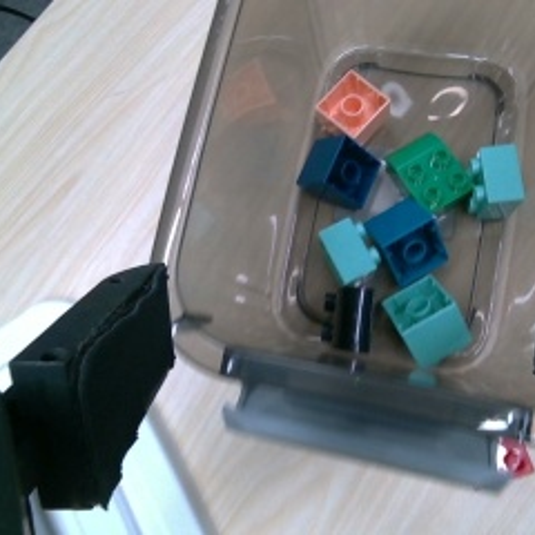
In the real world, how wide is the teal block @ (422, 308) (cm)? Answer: Just about 3.2cm.
